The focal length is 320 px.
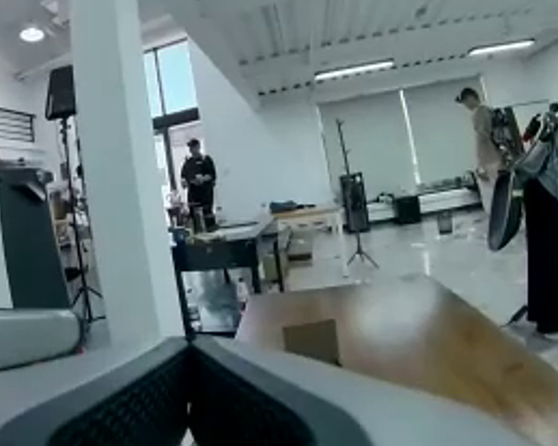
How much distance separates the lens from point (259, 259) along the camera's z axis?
1.680 m

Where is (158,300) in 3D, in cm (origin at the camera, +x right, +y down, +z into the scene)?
(-43.8, 30.1, 115.0)

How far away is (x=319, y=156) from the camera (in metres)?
5.070

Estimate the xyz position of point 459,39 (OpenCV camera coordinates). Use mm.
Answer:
(2763, -2510, 4183)

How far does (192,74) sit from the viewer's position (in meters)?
4.845

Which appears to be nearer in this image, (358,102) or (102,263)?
(102,263)

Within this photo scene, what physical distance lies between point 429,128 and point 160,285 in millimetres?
4970

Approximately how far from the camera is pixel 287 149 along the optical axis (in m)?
5.091

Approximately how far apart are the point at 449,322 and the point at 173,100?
17.263 ft

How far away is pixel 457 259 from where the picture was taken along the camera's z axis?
3426mm

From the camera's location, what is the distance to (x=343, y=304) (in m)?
0.971

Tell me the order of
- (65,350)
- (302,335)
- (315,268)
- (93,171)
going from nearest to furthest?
(65,350)
(302,335)
(93,171)
(315,268)

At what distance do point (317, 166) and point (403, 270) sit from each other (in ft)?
7.415

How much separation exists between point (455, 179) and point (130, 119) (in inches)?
205.71

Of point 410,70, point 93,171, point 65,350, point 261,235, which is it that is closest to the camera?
point 65,350

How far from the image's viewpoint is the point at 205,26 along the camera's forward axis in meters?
2.665

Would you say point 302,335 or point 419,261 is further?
point 419,261

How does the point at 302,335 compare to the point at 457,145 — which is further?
the point at 457,145

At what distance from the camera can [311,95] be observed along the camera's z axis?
4.896 meters

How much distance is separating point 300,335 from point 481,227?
4838 mm

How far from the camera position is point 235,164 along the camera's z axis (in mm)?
5209

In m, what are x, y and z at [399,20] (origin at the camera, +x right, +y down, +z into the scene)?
(1.639, -2.456, 3.651)

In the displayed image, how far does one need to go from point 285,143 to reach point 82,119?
13.797 ft
